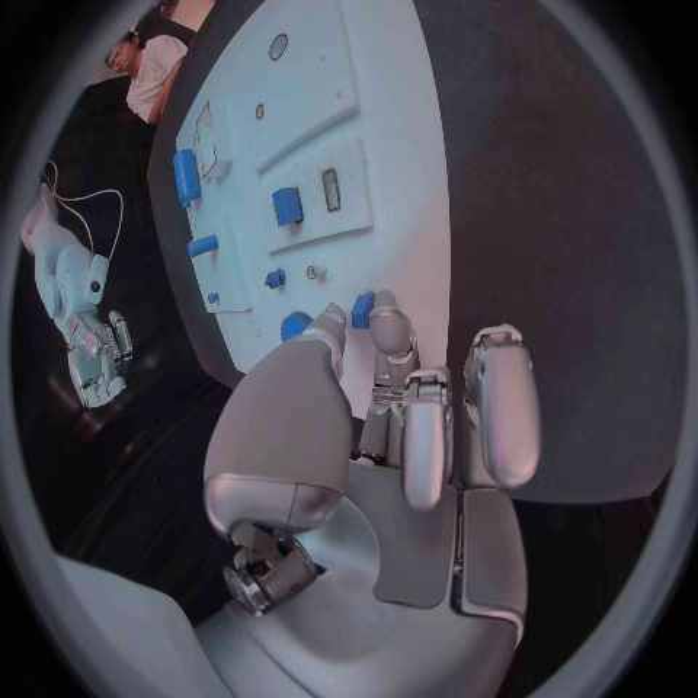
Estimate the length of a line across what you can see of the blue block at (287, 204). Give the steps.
Real size ~ 2.2 cm
Edges: (284, 190), (291, 222)
Apparent size = sqrt((291 - 284)**2 + (222 - 190)**2) = 33 px
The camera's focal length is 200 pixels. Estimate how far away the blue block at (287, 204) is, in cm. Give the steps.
Distance from the camera = focal length * real size / apparent size = 200 * 2.2 / 33 = 13.3 cm
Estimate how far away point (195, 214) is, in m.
0.23
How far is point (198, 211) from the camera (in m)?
0.23
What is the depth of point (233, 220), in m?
0.20
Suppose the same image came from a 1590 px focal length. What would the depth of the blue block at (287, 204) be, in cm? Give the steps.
Distance from the camera = focal length * real size / apparent size = 1590 * 2.2 / 33 = 106.0 cm
